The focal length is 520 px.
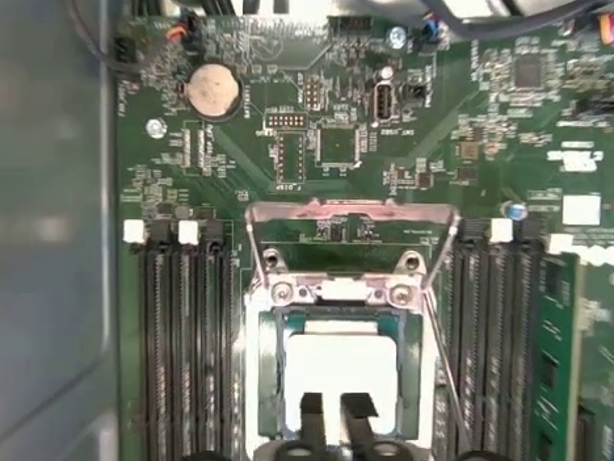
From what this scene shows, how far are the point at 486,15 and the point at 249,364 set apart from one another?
0.574ft

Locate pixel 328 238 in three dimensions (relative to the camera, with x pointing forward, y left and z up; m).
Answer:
(0.211, -0.009, -0.003)

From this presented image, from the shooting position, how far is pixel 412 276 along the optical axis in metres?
0.209

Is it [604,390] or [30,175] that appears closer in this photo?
[30,175]

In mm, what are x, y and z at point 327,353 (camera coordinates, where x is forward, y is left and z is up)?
(207, -8, -49)

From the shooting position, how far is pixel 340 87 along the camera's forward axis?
0.206m

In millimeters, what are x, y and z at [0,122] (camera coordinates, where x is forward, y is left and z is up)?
(139, 83, 29)

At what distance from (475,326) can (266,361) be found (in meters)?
0.086

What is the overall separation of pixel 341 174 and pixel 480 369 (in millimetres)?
97

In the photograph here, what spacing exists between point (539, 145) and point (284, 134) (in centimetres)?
10.2

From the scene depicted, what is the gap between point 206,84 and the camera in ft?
0.661

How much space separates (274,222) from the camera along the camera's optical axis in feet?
0.694

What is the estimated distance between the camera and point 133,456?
0.221 metres

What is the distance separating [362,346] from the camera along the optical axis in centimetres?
20.6

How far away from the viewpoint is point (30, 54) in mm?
152

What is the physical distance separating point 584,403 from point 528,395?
0.084 ft

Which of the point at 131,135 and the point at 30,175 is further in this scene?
the point at 131,135

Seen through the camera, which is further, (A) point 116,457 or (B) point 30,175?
(A) point 116,457

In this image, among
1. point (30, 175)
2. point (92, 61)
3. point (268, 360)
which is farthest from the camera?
point (268, 360)

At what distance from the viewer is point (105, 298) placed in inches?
8.21

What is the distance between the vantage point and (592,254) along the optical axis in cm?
20.9

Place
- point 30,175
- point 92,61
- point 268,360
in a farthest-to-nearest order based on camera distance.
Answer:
point 268,360 > point 92,61 > point 30,175

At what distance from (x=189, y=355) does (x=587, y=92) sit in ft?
0.629
